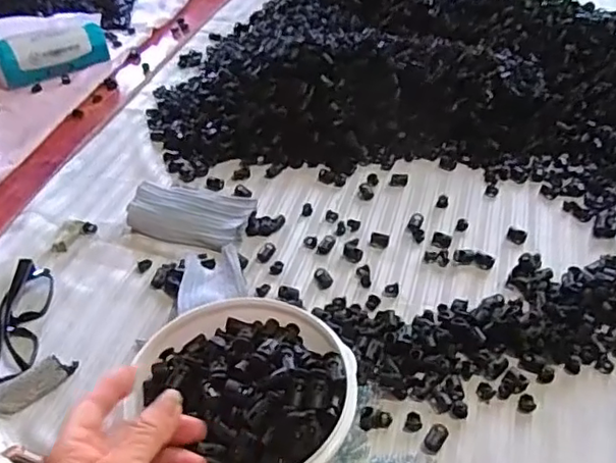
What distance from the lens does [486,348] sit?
517 mm

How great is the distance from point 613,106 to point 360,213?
1.162ft

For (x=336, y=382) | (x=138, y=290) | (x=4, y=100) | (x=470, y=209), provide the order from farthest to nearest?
1. (x=4, y=100)
2. (x=470, y=209)
3. (x=138, y=290)
4. (x=336, y=382)

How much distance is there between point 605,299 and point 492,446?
0.19 meters

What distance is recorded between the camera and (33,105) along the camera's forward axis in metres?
0.90

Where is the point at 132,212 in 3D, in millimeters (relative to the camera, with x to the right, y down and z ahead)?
(-189, -20, 660)

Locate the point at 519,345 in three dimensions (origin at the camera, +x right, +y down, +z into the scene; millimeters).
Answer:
(183, 98, 514)

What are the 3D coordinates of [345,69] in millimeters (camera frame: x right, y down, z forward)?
(48, -200, 762)

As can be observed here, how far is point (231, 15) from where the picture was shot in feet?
3.56

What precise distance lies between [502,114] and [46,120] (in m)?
0.61

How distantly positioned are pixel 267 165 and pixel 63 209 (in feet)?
0.79

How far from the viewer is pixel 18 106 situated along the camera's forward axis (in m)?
0.90

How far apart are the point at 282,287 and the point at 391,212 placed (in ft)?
0.52

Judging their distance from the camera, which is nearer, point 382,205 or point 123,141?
point 382,205

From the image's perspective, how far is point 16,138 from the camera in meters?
0.83

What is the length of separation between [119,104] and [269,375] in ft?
1.96

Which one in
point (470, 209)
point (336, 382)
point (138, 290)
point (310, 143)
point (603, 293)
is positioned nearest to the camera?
point (336, 382)

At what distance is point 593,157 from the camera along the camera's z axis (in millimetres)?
706

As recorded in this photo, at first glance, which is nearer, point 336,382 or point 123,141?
point 336,382

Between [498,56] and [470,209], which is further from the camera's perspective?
[498,56]

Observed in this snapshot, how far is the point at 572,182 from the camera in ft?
2.23

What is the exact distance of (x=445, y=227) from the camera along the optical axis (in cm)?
64.1

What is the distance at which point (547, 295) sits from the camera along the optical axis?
1.811ft
